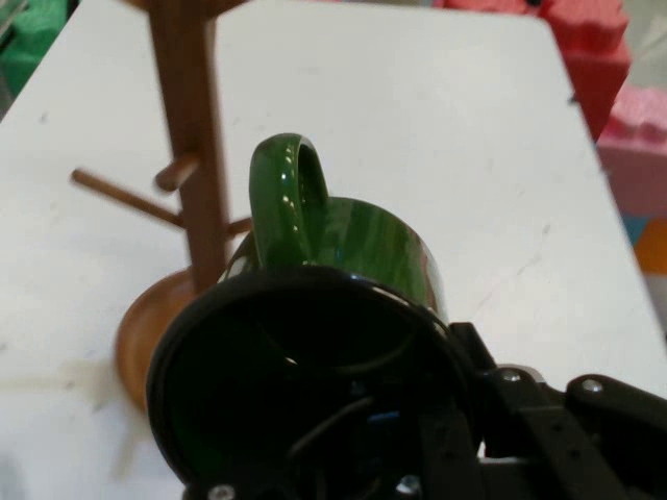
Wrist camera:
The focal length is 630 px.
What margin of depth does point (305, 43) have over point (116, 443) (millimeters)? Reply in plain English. Roughly 362 mm.
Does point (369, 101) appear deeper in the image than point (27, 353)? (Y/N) Y
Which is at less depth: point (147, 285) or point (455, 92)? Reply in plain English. It looks like point (147, 285) is nearer.
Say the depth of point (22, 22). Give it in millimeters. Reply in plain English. The depth is 906 mm.
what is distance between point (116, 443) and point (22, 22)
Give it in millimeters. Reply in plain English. It comes to 735 mm.
